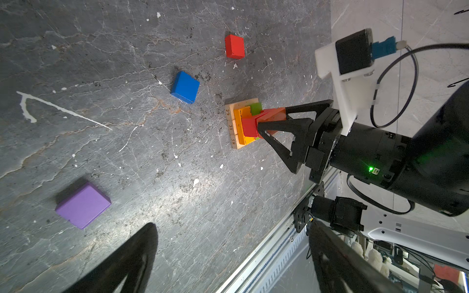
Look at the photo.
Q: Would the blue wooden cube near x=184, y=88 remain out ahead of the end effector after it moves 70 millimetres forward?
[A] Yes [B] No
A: [A] Yes
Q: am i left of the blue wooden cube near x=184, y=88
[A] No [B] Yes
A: [A] No
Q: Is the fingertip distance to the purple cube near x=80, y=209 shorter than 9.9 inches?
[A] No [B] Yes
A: [B] Yes
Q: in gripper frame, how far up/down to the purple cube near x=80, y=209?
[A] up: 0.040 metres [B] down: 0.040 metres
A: [B] down: 0.040 metres
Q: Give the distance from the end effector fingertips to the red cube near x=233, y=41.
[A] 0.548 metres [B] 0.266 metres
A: [B] 0.266 metres
